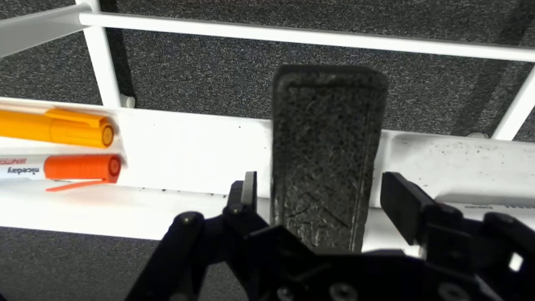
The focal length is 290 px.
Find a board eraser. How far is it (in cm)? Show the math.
Location: (326, 125)
Endpoints: (271, 157), (374, 160)
Span in pixels = √((374 − 271)² + (160 − 157)²) = 103 px
Actual span ≈ 5.1 cm
Distance from the camera = focal length × actual span ÷ span in pixels = 290 × 5.1 ÷ 103 = 14.4 cm
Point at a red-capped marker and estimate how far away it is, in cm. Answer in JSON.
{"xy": [82, 167], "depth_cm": 18.0}
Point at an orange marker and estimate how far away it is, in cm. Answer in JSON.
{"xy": [54, 125], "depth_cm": 16.5}
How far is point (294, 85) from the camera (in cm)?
13.1
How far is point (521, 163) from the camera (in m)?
0.17
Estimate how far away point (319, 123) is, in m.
0.14
